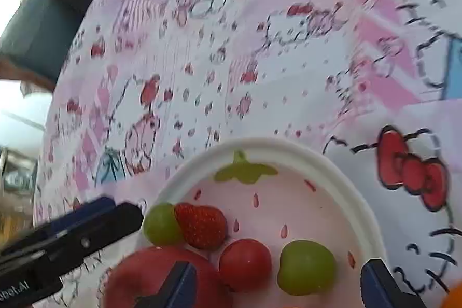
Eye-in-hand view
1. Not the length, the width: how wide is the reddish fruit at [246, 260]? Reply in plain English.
The reddish fruit at [246, 260] is roughly 33 mm across.
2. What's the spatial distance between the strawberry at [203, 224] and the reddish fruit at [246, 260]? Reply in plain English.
The straight-line distance between the strawberry at [203, 224] and the reddish fruit at [246, 260] is 41 mm.
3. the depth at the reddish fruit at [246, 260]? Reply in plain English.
The range from the camera to the reddish fruit at [246, 260] is 183 mm.
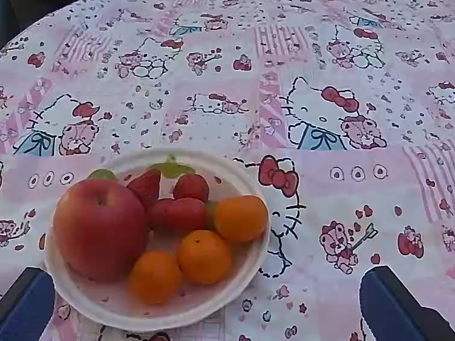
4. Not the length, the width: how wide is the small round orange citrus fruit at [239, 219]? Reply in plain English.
The small round orange citrus fruit at [239, 219] is roughly 43 mm across.
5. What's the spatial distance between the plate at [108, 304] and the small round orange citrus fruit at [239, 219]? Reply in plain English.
The straight-line distance between the plate at [108, 304] and the small round orange citrus fruit at [239, 219] is 126 mm.
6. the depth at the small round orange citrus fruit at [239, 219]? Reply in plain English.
The range from the camera to the small round orange citrus fruit at [239, 219] is 287 mm.
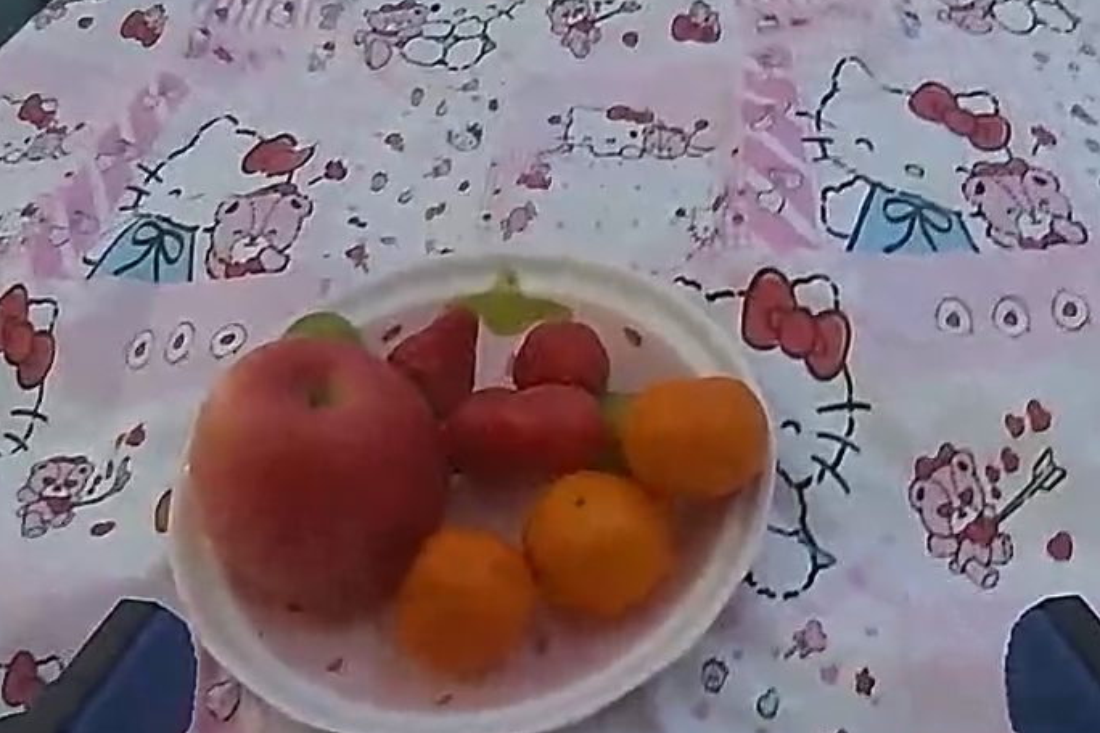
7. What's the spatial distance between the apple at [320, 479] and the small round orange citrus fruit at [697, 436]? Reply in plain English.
The straight-line distance between the apple at [320, 479] and the small round orange citrus fruit at [697, 436] is 108 mm.
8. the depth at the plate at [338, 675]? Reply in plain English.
The range from the camera to the plate at [338, 675] is 279 mm.
